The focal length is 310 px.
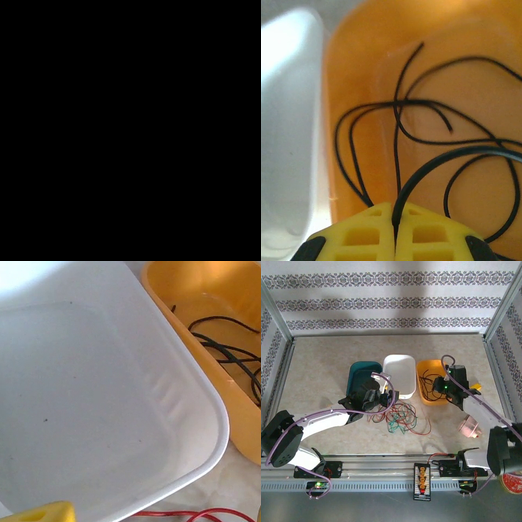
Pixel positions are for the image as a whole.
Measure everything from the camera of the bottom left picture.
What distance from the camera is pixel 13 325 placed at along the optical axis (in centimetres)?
30.6

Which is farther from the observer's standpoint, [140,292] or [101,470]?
[140,292]

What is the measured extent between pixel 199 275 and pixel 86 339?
0.159 meters

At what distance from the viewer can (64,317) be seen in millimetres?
325

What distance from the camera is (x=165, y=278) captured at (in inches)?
13.18

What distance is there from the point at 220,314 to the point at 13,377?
0.250 metres

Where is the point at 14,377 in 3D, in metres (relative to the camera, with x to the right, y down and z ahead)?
(-0.098, -0.012, 0.275)

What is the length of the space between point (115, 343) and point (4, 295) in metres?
0.110

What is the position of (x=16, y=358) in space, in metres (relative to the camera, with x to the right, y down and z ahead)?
(-0.100, -0.028, 0.286)

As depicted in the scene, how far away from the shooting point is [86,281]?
318 millimetres

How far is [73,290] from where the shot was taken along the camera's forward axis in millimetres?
327

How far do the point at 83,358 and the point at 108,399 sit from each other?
5.0 centimetres

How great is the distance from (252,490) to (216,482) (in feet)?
0.112

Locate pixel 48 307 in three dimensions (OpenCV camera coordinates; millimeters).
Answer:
(-82, -85, 327)

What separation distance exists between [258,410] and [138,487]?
0.109 m

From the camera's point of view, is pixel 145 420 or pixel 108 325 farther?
pixel 108 325

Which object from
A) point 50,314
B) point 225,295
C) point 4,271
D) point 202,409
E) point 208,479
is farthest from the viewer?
point 225,295

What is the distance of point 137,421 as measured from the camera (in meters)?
0.271

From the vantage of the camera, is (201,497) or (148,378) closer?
(201,497)

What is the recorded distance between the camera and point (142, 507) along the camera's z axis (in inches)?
6.73

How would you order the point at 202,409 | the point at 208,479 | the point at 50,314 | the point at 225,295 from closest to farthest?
1. the point at 202,409
2. the point at 208,479
3. the point at 50,314
4. the point at 225,295

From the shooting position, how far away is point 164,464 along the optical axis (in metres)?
0.253

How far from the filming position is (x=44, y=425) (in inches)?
10.02
